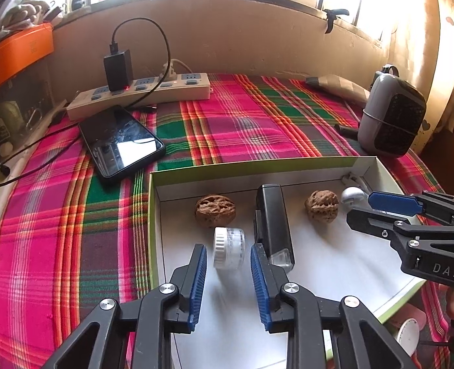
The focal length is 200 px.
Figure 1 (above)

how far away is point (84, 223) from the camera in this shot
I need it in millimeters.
145 millimetres
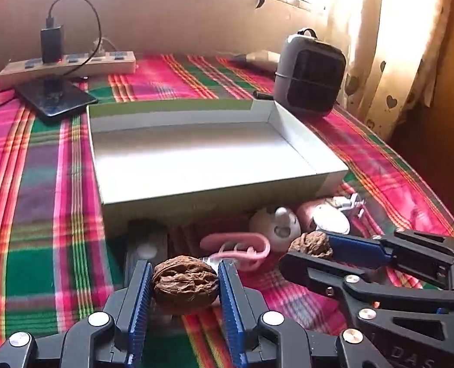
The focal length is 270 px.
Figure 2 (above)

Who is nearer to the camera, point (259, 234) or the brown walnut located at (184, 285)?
the brown walnut located at (184, 285)
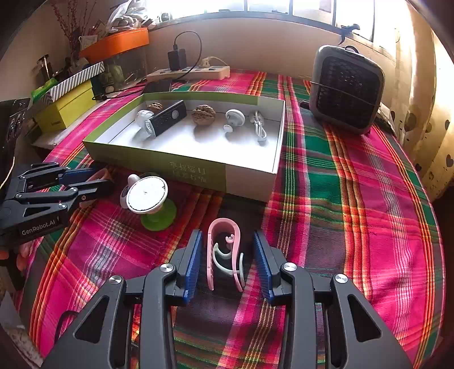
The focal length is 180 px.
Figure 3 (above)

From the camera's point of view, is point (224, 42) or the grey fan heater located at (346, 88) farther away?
point (224, 42)
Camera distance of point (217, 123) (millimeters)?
228 millimetres
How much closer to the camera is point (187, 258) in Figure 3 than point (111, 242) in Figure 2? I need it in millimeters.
88 millimetres
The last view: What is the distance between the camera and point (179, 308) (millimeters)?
95 millimetres
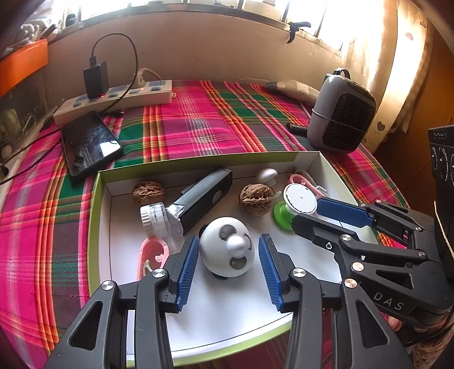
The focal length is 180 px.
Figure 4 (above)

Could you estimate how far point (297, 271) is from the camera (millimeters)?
75 millimetres
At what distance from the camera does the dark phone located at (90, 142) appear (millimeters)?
183 millimetres
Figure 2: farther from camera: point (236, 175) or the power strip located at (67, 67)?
the power strip located at (67, 67)
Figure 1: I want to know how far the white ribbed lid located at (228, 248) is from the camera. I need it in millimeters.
117 millimetres
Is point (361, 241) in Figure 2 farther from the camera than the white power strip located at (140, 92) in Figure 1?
no
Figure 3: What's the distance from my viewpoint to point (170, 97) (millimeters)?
251 millimetres
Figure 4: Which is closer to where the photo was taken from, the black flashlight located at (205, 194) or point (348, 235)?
point (348, 235)
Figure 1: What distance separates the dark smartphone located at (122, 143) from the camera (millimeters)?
205 millimetres
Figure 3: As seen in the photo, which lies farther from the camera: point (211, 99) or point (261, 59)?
point (261, 59)
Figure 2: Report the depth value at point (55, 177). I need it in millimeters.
204 millimetres
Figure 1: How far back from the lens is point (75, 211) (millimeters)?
151 millimetres
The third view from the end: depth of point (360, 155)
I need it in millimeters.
391 millimetres
